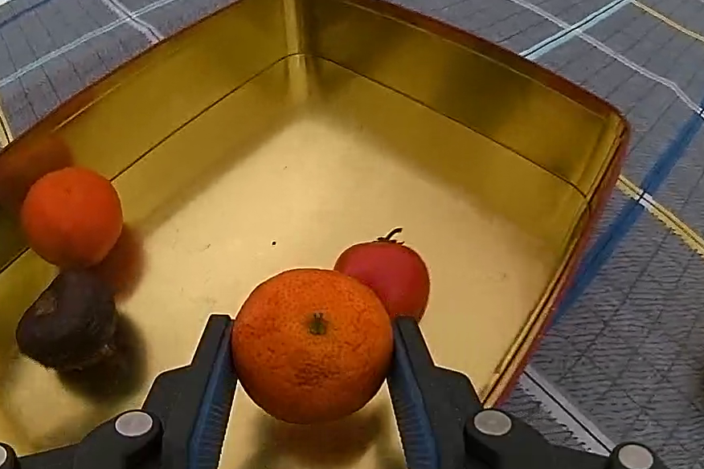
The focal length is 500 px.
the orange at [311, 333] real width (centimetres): 3.6
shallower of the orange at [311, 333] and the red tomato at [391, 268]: orange
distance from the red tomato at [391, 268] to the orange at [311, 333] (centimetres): 5.1
